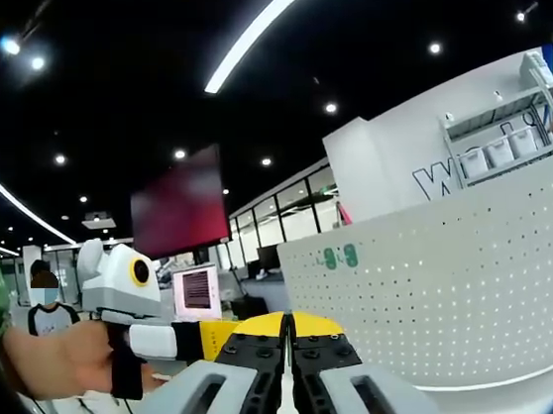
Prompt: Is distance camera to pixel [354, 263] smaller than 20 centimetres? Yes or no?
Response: no

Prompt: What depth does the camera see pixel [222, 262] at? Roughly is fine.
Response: I'd estimate 580 centimetres.

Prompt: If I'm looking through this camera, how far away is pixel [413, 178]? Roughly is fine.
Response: 222 centimetres from the camera.

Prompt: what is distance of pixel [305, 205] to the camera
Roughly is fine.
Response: Pixel [305, 205] sits about 437 centimetres away.

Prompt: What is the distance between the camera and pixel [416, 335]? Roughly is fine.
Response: Depth: 25 centimetres.

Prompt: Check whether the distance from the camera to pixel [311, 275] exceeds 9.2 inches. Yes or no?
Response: yes

